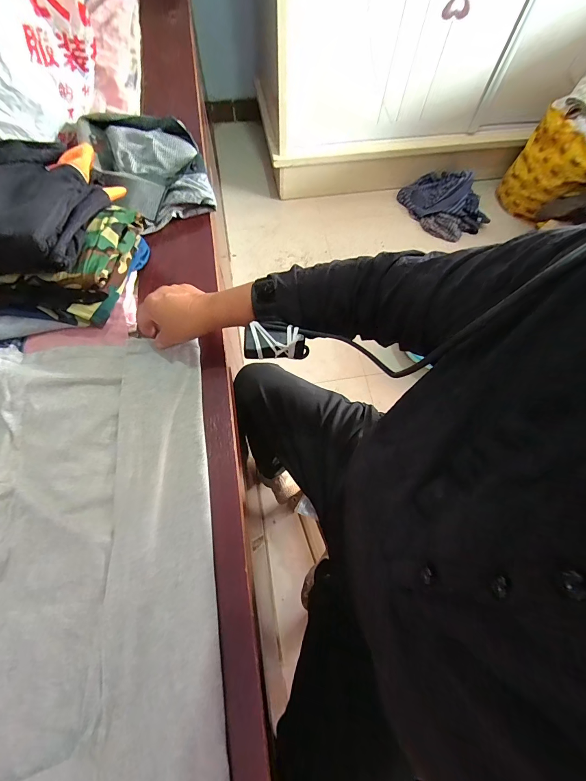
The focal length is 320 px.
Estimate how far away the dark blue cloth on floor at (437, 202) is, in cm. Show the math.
Edges: (397, 202), (472, 174)
True size ≈ 38.4 cm
Size in pixels = √((472 - 397)² + (202 - 174)²) = 80 px
Depth = focal length · true size / size in pixels = 320 · 38.4 / 80 = 153.6 cm
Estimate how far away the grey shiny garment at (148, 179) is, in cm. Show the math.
Edges: (100, 113), (160, 230)
True size ≈ 21.7 cm
Size in pixels = √((160 - 100)² + (230 - 113)²) = 131 px
Depth = focal length · true size / size in pixels = 320 · 21.7 / 131 = 53.0 cm
